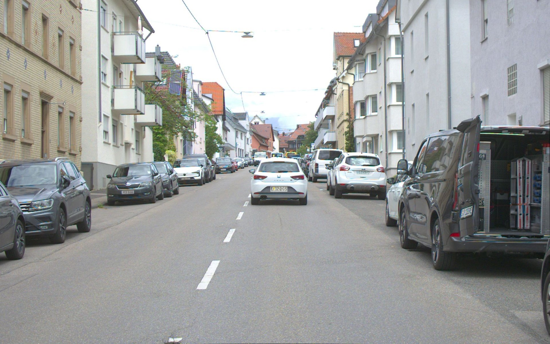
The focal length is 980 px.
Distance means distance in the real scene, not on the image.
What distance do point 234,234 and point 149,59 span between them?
35.2 metres

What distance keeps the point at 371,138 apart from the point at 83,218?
5645 cm

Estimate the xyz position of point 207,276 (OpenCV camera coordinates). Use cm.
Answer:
(-84, 138, 1256)

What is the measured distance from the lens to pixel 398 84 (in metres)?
57.7

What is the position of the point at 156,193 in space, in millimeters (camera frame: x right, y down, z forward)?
(-4056, 858, 34081)

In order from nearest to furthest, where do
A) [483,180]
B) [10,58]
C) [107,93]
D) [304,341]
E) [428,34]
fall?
[304,341]
[483,180]
[10,58]
[428,34]
[107,93]

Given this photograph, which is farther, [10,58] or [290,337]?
[10,58]

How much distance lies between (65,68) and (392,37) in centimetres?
2739

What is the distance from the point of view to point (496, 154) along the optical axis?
509 inches

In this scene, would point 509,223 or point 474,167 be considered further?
point 509,223

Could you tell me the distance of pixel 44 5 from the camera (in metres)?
34.7

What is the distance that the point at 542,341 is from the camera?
8.59 metres

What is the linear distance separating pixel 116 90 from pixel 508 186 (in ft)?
121

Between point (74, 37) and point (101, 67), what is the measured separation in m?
7.43

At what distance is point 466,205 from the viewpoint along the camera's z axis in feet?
41.4

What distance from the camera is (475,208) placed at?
39.7 ft

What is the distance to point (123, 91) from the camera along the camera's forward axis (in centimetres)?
5133

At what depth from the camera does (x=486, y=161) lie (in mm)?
12917

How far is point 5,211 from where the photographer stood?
14680mm

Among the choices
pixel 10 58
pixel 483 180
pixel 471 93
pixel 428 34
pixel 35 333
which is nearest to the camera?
pixel 35 333

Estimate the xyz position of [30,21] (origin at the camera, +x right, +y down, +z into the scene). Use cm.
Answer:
(-809, -487, 3270)

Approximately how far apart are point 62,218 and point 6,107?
12.8 metres
